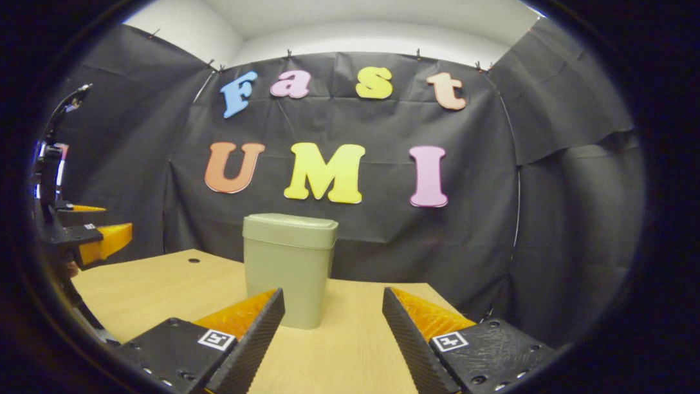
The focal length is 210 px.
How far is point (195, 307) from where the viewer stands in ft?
1.156

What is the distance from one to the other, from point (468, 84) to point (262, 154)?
1.205 meters

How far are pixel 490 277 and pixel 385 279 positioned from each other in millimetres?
538

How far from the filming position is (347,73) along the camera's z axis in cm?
95.7

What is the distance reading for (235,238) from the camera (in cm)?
85.6

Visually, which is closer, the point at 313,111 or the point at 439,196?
the point at 439,196

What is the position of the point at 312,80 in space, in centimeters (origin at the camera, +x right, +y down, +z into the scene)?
(-20.3, -75.9, 98.5)

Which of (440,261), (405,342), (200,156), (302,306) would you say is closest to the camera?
(405,342)

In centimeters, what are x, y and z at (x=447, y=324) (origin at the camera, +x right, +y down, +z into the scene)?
(5.4, 7.7, 8.0)

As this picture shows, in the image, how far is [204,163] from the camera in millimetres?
890

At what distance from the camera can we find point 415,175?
865mm

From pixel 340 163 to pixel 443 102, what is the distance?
25.57 inches

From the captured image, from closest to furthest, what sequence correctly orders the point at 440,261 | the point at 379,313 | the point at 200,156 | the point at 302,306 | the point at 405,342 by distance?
the point at 405,342
the point at 302,306
the point at 379,313
the point at 440,261
the point at 200,156

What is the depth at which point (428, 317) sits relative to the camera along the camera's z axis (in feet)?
0.304

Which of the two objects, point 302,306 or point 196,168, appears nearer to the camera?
point 302,306

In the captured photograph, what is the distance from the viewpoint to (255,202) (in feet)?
2.949

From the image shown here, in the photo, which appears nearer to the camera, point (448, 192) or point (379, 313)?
point (379, 313)

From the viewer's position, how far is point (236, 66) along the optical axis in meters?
0.991

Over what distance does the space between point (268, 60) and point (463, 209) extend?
1532 millimetres

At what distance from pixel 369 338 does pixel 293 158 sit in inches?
35.24

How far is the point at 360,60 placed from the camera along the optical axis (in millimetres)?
952

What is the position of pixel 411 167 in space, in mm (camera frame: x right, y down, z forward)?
(274, -147, 875)

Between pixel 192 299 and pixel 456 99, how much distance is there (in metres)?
1.432
